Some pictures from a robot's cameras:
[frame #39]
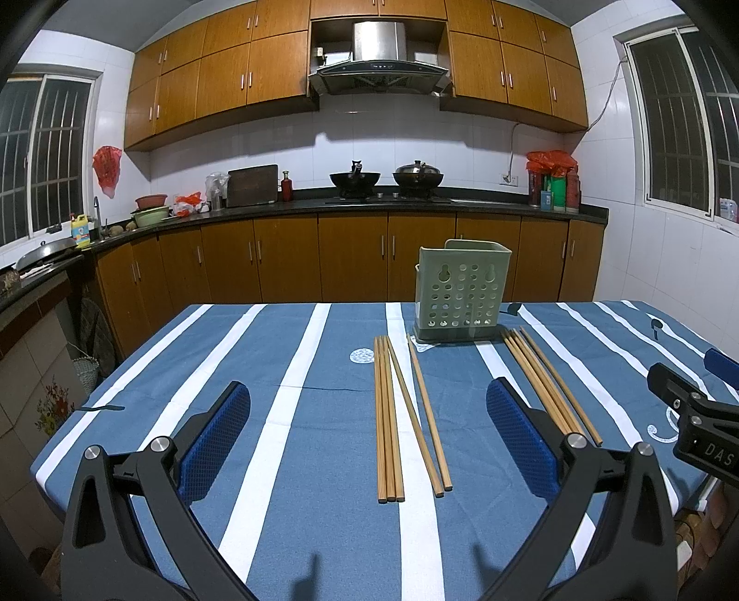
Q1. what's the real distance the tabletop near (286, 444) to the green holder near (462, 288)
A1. ~11.8 inches.

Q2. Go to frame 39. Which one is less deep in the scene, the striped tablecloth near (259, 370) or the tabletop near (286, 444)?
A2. The tabletop.

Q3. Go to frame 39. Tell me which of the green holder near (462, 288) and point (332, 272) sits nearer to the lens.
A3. The green holder near (462, 288).

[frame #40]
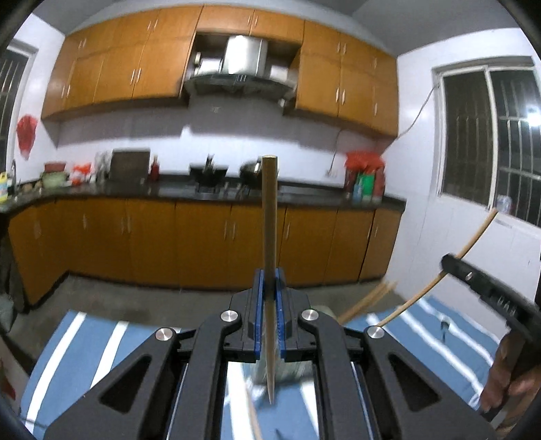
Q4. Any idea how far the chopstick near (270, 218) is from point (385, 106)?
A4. ~87.4 inches.

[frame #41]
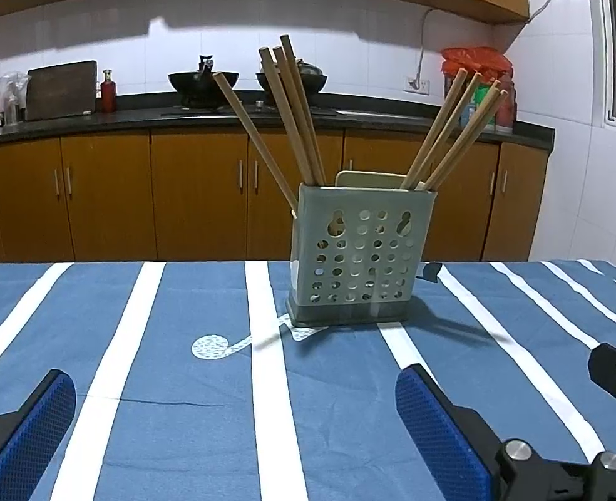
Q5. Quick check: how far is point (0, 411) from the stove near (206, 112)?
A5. ~57.5 inches.

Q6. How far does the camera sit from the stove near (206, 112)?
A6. ~58.2 inches.

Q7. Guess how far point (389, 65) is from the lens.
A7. ~78.0 inches.

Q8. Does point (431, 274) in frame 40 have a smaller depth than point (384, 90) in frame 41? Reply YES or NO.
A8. YES.

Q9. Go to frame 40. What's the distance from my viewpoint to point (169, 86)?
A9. ~48.7 inches.

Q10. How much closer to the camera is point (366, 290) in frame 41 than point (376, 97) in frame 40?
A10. 47.6 inches.

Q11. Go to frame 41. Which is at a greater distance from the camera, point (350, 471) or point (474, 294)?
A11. Point (474, 294).

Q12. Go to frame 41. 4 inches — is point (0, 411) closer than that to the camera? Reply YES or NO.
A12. NO.

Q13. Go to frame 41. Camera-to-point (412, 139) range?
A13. ~62.0 inches.

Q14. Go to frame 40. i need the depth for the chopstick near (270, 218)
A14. ~3.8 inches.

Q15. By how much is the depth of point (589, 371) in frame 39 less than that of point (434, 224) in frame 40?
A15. 41.5 inches.

